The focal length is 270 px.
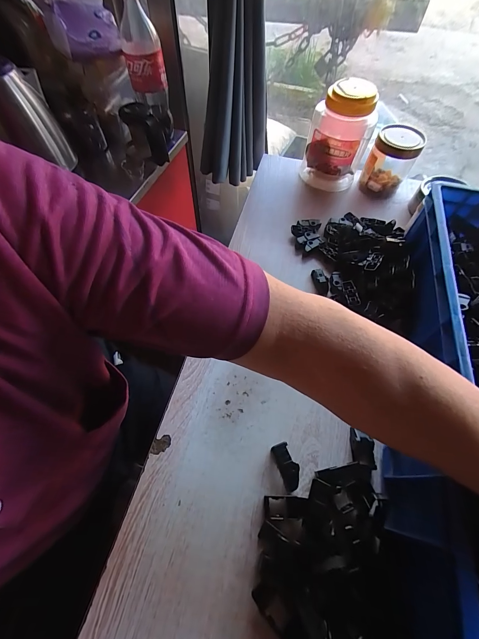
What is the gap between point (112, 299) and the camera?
0.546 ft

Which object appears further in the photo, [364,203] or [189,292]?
[364,203]

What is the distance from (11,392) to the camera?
18.2 cm

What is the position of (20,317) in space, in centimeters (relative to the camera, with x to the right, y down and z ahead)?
(-12.6, -0.1, 15.4)

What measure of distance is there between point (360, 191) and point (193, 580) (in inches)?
27.53

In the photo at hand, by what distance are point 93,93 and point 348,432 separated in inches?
34.69

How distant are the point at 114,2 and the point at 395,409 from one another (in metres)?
0.961

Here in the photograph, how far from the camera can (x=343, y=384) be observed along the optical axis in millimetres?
202

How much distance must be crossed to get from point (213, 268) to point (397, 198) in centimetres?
59.6

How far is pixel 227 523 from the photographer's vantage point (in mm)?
305

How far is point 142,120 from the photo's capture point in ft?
1.998

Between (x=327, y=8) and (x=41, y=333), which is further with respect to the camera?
(x=327, y=8)

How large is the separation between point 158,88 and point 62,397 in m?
0.745

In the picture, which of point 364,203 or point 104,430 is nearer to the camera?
point 104,430

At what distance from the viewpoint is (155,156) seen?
2.249ft

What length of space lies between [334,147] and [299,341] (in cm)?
48.7

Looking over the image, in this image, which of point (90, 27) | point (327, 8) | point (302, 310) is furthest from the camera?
point (327, 8)

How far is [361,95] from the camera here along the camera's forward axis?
0.475 m

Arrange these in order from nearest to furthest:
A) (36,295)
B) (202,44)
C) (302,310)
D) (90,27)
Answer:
(36,295)
(302,310)
(90,27)
(202,44)

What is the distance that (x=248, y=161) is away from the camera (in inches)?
29.27

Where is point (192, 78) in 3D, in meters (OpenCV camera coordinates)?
(-0.150, -0.766, 0.858)

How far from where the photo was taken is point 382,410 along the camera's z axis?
7.78 inches

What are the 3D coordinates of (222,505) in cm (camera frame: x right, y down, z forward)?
(-2.0, 21.4, 31.5)
